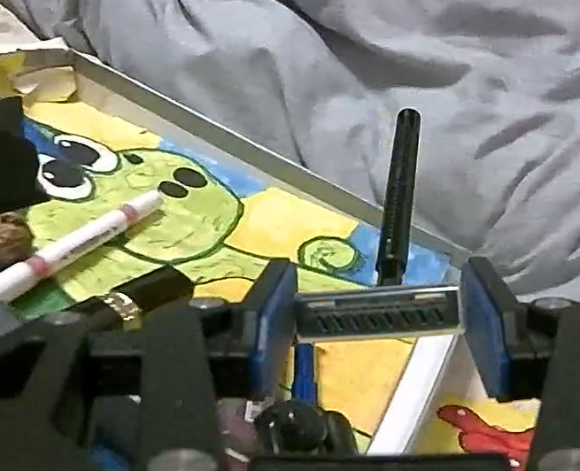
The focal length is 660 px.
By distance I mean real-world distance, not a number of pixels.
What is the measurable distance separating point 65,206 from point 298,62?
0.198 metres

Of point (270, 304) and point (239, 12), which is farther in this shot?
point (239, 12)

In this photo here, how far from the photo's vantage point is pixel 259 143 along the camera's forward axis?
46.2 centimetres

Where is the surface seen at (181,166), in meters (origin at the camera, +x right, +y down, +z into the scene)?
(-0.076, -0.047, 0.453)

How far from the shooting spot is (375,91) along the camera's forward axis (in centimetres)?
47.2

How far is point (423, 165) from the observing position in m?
0.422

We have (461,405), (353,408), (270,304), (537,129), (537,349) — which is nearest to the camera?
(537,349)

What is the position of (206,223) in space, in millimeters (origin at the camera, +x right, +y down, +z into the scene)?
(-51, -7, 404)

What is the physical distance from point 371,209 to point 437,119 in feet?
0.246

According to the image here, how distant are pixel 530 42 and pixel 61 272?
38.1 centimetres

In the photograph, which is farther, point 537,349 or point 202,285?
point 202,285

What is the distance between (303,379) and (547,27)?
13.90 inches

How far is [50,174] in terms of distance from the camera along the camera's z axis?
0.384m

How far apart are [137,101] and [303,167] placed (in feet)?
0.448

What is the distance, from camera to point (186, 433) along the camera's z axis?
0.069 m

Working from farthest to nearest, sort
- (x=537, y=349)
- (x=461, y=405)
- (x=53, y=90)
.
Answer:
(x=53, y=90) > (x=461, y=405) > (x=537, y=349)

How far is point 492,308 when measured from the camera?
0.108 meters

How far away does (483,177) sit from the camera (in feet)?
1.334

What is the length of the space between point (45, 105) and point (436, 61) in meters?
0.289

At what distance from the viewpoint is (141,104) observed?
48.0 centimetres

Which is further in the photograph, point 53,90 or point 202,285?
point 53,90

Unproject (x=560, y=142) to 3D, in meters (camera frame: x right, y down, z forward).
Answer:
(0.182, -0.060, 0.416)

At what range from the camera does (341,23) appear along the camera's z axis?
18.59 inches
